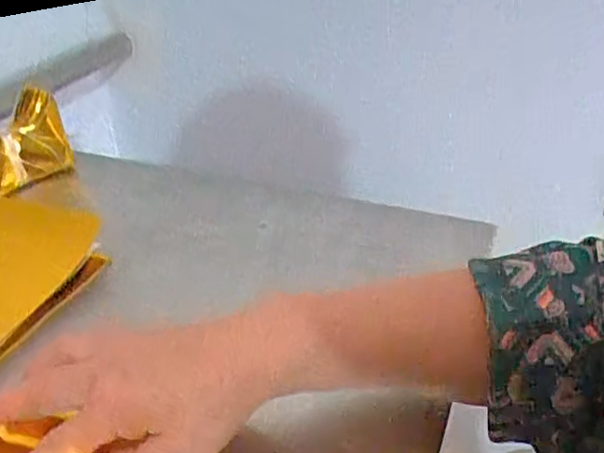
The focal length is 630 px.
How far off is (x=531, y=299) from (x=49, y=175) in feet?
1.55

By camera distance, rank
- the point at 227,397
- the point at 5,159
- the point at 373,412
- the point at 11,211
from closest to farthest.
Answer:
1. the point at 227,397
2. the point at 373,412
3. the point at 11,211
4. the point at 5,159

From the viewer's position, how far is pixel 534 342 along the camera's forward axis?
320mm

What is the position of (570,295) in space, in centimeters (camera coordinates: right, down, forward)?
(13.6, 3.5, 32.1)

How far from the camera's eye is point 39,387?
35.3 centimetres

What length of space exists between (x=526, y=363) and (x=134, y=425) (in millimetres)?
202

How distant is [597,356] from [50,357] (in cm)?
29.7

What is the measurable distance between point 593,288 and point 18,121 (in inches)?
21.17

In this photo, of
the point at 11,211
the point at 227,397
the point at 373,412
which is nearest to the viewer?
the point at 227,397

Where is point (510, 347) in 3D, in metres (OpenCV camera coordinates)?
(0.106, 0.061, 0.322)

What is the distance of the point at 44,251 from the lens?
0.53 metres

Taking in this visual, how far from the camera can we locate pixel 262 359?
0.32 metres

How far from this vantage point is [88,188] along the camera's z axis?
2.059 ft

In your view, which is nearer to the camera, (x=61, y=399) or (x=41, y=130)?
(x=61, y=399)

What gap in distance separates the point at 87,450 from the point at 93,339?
6.3 cm

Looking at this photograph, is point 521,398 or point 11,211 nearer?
point 521,398

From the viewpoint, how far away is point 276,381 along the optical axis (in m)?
0.32

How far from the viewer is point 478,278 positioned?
34.3cm

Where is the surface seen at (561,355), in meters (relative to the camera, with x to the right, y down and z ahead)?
(0.131, 0.065, 0.321)

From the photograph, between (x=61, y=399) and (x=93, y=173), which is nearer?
(x=61, y=399)

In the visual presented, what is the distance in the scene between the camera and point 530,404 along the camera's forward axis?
336 mm

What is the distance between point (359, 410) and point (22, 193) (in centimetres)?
41.0

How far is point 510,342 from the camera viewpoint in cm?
32.0
